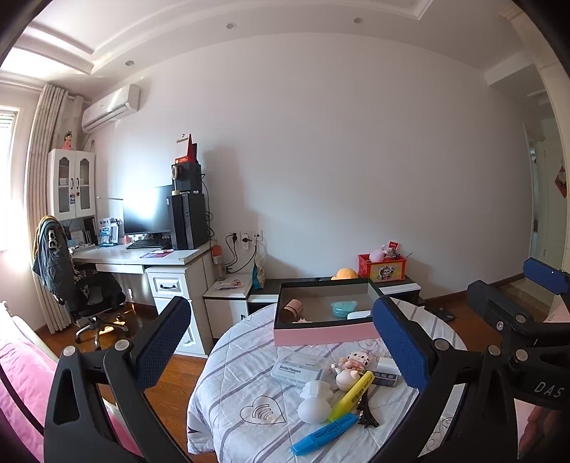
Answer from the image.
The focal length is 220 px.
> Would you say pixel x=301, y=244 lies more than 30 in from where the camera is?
yes
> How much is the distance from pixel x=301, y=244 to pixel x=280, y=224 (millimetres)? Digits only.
217
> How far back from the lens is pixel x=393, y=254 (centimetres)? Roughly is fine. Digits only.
154
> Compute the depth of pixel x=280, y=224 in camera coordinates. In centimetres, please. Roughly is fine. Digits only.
163
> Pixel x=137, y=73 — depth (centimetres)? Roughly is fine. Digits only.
151
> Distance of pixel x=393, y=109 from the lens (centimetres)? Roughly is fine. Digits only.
145
